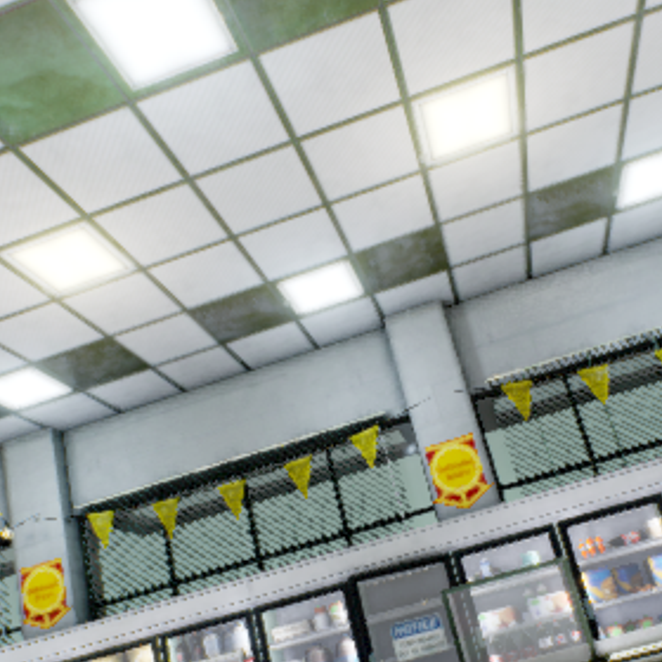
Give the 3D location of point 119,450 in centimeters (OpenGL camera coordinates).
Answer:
(-264, -156, -962)

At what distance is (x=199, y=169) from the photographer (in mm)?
6238

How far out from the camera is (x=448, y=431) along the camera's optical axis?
327 inches

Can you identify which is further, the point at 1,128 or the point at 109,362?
the point at 109,362

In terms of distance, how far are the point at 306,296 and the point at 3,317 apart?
2921 millimetres

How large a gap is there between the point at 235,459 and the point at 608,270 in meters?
4.90

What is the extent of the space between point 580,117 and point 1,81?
14.4 feet

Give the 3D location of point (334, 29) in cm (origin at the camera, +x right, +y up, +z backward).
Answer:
(5, 190, -536)

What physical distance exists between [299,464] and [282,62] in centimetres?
454

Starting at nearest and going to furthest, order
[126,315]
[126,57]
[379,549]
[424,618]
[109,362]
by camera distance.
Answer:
[126,57], [424,618], [379,549], [126,315], [109,362]

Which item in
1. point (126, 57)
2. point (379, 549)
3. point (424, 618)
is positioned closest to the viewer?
point (126, 57)

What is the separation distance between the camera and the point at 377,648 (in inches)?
282

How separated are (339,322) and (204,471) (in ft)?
8.03

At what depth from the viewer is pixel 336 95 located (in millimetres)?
5870

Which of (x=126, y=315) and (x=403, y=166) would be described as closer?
(x=403, y=166)

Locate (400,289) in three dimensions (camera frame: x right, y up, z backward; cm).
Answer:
(80, 40, -856)

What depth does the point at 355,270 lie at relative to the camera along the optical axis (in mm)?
8017

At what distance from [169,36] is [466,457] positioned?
5.00 m

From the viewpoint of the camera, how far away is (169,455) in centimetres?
941

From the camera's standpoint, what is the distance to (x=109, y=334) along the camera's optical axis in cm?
808

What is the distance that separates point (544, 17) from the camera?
18.5ft

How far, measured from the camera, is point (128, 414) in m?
9.78
